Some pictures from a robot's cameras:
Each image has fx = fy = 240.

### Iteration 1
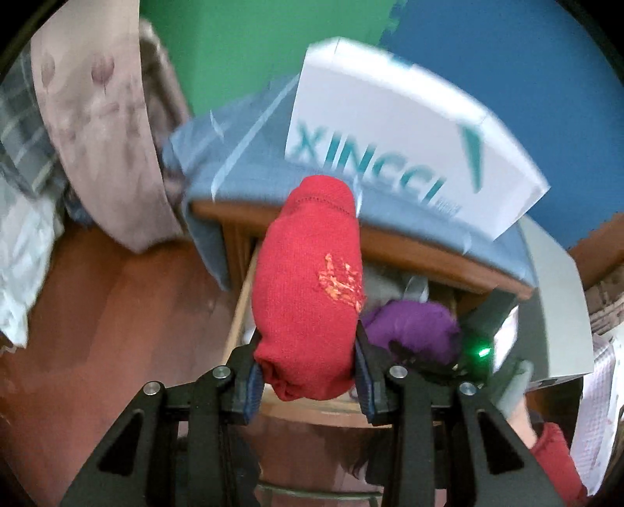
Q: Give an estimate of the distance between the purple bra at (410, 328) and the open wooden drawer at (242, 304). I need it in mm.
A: 218 mm
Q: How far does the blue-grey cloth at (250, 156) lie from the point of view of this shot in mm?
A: 225 mm
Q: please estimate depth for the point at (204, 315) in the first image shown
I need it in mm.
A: 606 mm

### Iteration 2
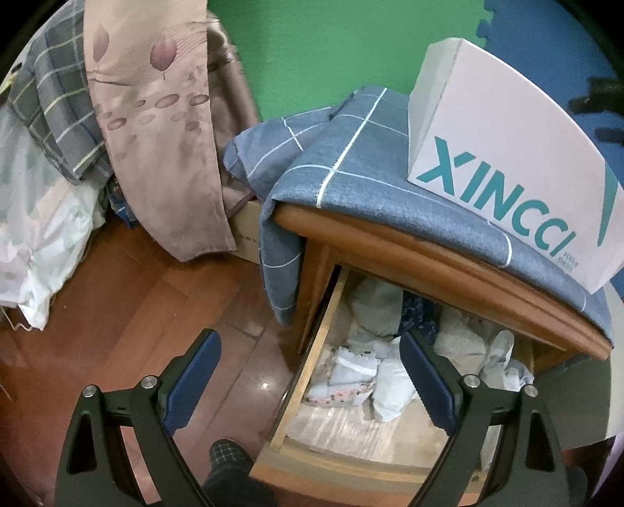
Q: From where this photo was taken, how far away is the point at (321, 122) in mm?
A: 409 mm
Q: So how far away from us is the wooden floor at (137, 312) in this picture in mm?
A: 543 mm
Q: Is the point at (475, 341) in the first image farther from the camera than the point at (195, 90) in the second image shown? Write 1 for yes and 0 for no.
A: 0
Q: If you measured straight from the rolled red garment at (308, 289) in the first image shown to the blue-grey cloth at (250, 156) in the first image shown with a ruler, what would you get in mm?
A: 184 mm
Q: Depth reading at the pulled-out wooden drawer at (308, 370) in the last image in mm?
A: 229 mm
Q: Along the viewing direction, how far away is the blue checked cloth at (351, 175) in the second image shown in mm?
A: 145 mm
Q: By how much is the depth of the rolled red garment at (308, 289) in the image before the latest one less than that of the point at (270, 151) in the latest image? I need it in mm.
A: 297 mm
